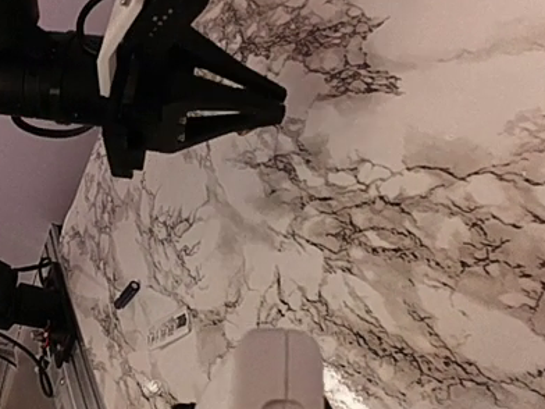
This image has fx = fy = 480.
How far away does the point at (405, 52) sit from the point where this was shot? Report lengths in centimeters.
26.4
How far away does the point at (198, 61) sit from the point where this was shot? Report lengths in centimeters.
26.7
How far away does the point at (323, 181) sit from the point where this was shot? Report lengths in centimeters.
29.4
How far away does the point at (456, 95) sit from the point where this was shot? Report lengths in centimeters.
22.9
How far away does the point at (177, 283) sit from the point where this was shot? Report lengths in centimeters.
39.9
How far away does the point at (366, 149) sit from the point where this was shot? Report lengths in centimeters.
27.2
